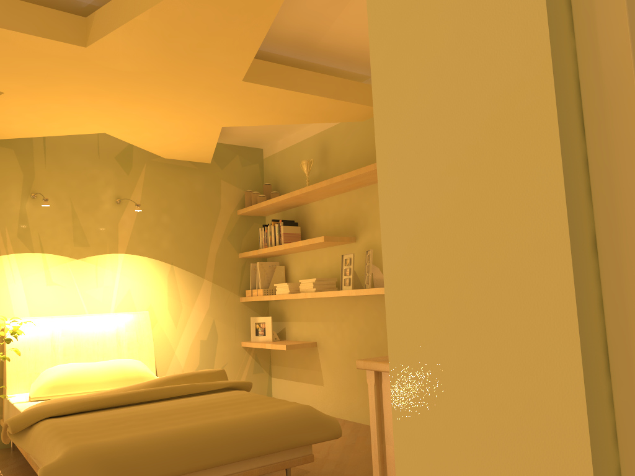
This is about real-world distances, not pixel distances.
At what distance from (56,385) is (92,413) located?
3.14 ft

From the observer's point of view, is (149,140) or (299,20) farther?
(149,140)

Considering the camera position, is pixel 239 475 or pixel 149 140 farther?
pixel 149 140

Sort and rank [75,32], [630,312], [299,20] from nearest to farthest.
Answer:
[630,312] → [75,32] → [299,20]

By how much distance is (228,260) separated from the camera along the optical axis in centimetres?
498

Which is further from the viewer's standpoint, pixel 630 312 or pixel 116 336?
pixel 116 336

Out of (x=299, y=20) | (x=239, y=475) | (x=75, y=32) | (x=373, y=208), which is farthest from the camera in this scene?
(x=373, y=208)

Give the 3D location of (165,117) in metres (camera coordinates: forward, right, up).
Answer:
(3.60, -1.00, 0.79)

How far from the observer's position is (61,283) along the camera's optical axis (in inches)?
163

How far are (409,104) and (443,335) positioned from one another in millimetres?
378

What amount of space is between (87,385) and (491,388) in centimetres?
331

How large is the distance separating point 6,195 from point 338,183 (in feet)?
7.94

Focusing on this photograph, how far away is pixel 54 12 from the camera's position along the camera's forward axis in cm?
253

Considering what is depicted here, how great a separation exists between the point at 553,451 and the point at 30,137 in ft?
14.3

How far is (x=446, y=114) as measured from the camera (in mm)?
842

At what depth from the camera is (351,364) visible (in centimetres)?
415

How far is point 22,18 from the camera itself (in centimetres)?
244

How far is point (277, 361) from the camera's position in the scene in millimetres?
5018

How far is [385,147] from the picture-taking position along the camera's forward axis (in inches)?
37.5

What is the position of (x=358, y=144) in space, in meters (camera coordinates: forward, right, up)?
(4.16, 0.31, 0.71)

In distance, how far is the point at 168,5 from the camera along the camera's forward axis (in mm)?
2265

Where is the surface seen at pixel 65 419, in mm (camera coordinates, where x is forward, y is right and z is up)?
(2540, -1164, -841)

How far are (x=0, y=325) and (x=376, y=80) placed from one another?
130 inches
